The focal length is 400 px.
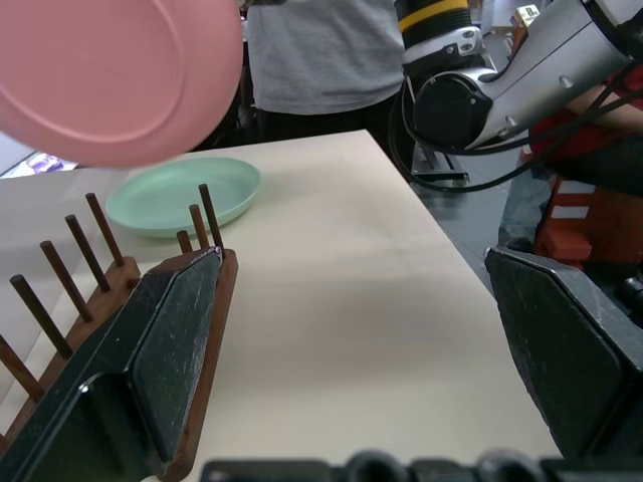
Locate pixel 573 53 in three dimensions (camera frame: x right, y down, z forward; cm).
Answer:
(17.0, -12.8, 26.6)

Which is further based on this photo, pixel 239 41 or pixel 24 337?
pixel 24 337

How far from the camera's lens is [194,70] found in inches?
10.45

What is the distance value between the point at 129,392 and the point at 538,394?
0.077 m

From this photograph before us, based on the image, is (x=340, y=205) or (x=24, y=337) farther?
(x=340, y=205)

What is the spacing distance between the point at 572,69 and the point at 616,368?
0.282m

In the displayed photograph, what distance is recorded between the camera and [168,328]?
0.232 feet

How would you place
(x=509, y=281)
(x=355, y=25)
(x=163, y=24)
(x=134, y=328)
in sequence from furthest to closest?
1. (x=355, y=25)
2. (x=163, y=24)
3. (x=509, y=281)
4. (x=134, y=328)

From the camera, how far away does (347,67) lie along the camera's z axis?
0.869m

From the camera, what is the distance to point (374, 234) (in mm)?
434

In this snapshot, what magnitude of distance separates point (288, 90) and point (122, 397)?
2.958 feet

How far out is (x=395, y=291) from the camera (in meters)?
0.356

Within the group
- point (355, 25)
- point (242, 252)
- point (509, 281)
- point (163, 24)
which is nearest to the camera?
point (509, 281)

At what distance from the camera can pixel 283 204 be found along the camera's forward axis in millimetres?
508

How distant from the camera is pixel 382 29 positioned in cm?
84.6

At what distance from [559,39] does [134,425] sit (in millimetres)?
328

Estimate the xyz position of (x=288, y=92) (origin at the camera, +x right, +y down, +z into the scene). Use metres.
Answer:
(-0.073, -0.334, 0.887)

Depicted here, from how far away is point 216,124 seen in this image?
0.298 m

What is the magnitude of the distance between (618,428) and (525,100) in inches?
11.45

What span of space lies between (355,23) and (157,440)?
3.035 feet

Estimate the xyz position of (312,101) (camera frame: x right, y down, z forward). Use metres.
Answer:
(-0.019, -0.314, 0.889)

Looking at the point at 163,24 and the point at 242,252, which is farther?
the point at 242,252

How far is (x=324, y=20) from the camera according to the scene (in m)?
0.835
